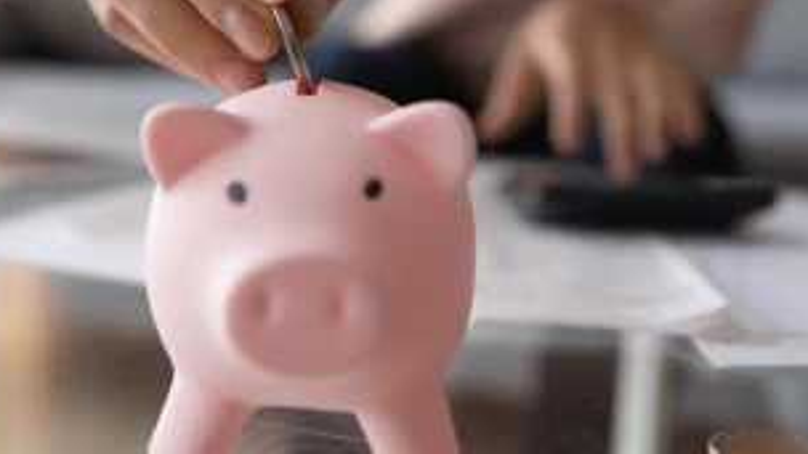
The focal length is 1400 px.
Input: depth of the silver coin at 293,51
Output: 34.3 cm
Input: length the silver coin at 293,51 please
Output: 2.2 cm
